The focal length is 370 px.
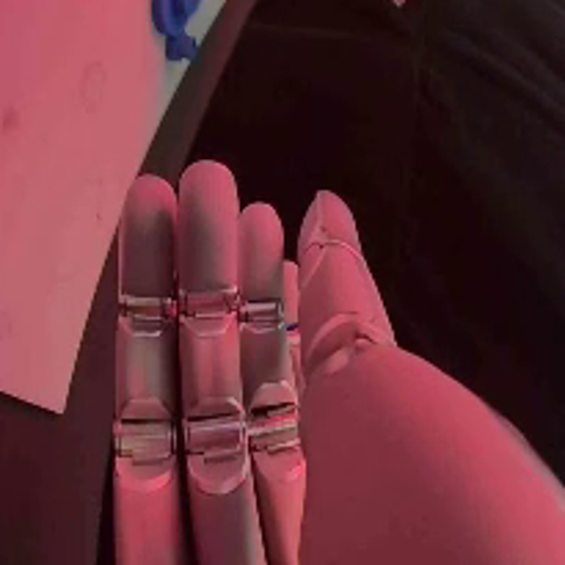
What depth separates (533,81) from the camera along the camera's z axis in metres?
0.905

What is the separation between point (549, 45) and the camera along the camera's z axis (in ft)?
3.265

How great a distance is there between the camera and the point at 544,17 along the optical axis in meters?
1.043

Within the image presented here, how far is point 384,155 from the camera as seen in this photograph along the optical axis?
713 millimetres

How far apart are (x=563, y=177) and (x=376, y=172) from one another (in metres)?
0.601

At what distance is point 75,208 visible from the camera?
0.745 feet

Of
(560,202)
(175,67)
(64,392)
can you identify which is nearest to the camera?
(64,392)

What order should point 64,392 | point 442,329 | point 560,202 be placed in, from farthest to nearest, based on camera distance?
point 560,202 > point 442,329 > point 64,392

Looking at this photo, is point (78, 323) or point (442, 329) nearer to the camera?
point (78, 323)

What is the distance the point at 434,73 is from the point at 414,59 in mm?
55

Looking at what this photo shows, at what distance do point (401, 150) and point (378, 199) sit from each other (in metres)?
0.118

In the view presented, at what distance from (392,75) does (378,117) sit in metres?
0.116

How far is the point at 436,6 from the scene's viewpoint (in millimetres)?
890

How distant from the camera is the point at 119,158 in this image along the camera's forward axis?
26.6cm

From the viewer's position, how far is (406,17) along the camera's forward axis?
84.3cm

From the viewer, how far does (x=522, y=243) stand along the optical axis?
0.728m

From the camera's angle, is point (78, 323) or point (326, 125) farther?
point (326, 125)

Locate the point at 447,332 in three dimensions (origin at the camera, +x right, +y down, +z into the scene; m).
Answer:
(0.307, 0.072, 0.641)

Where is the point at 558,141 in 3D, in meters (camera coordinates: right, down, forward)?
(0.771, -0.363, 0.855)

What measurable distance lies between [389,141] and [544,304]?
1.511 ft

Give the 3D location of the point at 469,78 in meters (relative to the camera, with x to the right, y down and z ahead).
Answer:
(0.458, -0.445, 0.838)

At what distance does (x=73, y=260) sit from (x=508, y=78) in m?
1.100

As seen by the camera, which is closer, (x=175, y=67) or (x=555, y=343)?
(x=175, y=67)
